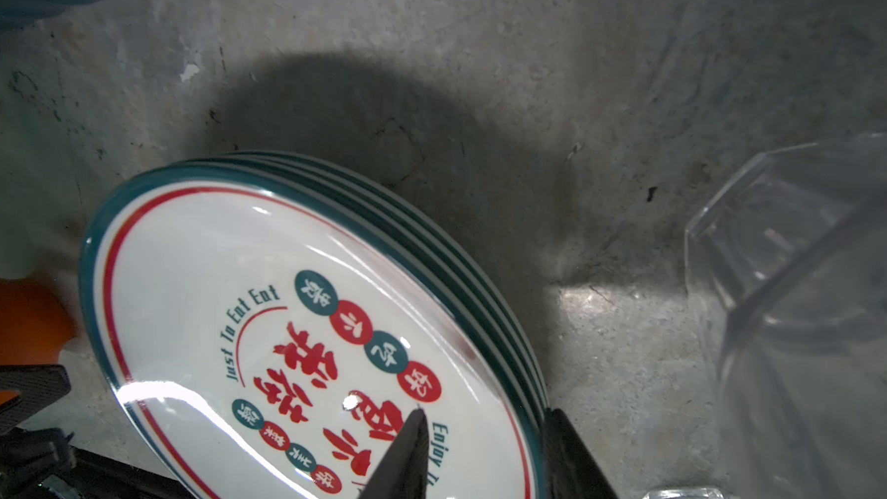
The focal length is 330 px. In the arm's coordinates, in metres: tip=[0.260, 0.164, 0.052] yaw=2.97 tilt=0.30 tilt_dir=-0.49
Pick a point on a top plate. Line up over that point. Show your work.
Top plate: pixel (274, 345)
Spot straight below the gripper: (487, 406)
Offset right in the picture ≈ -0.096 m
Offset up in the picture ≈ -0.009 m, after correcting for the viewing angle (in raw pixels, the point is above the landing spot)
Picture right, in the arm's axes = (cos(yaw), sin(yaw)) = (cos(2.97), sin(2.97)) = (-0.985, 0.171)
Picture up, in the arm's axes = (-sin(yaw), cos(yaw)) = (-0.171, -0.985)
Move = offset right · picture right + offset up · picture up = -0.096 · (-0.985, 0.171) + (-0.009) · (-0.171, -0.985) = (0.096, -0.008) m
Target = tip + move = (0.260, 0.164) + (0.096, -0.008) = (0.356, 0.156) m
Distance to move = √(0.096² + (-0.008)²) = 0.096 m
Lined up before the move (within 0.02 m)? 0.096 ≥ 0.02, so no
